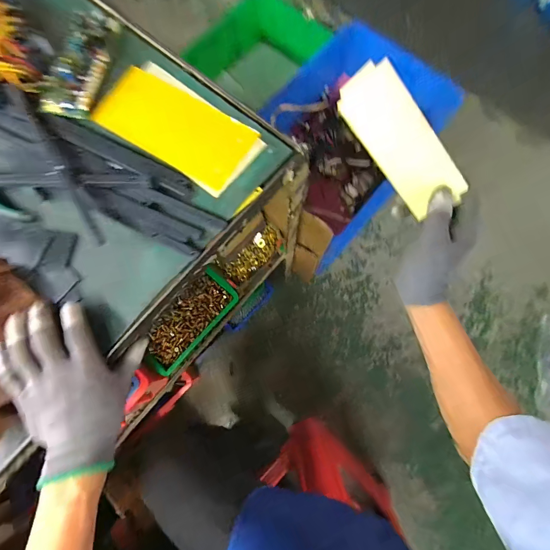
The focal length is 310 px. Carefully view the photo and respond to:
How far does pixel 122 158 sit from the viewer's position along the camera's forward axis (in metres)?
0.412

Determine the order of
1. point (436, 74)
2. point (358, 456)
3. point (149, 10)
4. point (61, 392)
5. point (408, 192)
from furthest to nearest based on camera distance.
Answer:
point (149, 10), point (358, 456), point (436, 74), point (408, 192), point (61, 392)

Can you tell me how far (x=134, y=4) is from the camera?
131.8cm

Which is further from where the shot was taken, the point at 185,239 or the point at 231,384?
the point at 231,384

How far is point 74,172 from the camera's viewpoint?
39.1 cm

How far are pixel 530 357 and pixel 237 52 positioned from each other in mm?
1709

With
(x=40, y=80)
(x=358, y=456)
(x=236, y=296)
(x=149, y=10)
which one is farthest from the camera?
(x=149, y=10)

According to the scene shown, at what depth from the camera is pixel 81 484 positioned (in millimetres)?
296

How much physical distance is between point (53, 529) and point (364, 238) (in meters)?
1.110

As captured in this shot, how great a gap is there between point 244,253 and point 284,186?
0.330 m

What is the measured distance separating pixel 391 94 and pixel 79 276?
1.377 feet

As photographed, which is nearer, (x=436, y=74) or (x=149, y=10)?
(x=436, y=74)

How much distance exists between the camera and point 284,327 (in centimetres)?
109.4

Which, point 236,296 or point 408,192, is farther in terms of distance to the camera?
point 236,296

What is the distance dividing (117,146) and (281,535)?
59.6 centimetres

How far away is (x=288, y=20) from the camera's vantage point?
1.238 m

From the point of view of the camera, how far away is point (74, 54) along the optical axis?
1.368ft

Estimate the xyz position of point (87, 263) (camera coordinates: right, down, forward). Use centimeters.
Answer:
(-23.5, -1.5, 38.8)

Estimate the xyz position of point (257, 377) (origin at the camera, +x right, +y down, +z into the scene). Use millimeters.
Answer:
(-61, 352, 1062)

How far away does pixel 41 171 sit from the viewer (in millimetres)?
398

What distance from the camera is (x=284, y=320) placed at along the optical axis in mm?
1097

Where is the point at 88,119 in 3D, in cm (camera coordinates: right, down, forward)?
(-26.0, -21.7, 43.1)

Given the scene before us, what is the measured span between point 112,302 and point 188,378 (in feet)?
2.051
